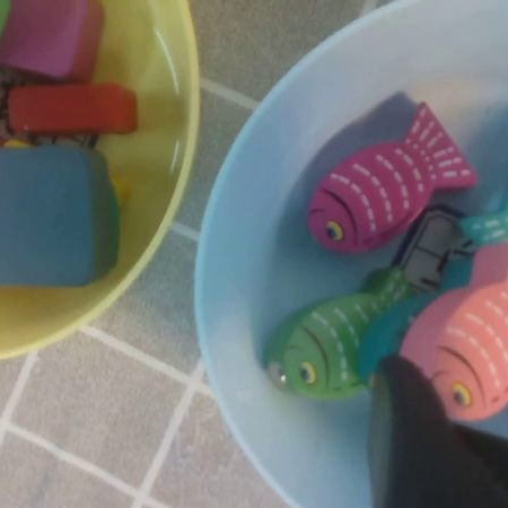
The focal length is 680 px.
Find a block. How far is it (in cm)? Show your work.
Location: (41, 217)
Edge pixels: (38, 147), (43, 286)
Span in pixels = √((43 - 38)² + (286 - 147)²) = 139 px
Physical span ≈ 3.2 cm
Distance = focal length × physical span / span in pixels = 680 × 3.2 / 139 = 15.7 cm
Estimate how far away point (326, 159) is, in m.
0.17
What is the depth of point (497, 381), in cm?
14.3
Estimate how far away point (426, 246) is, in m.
0.17
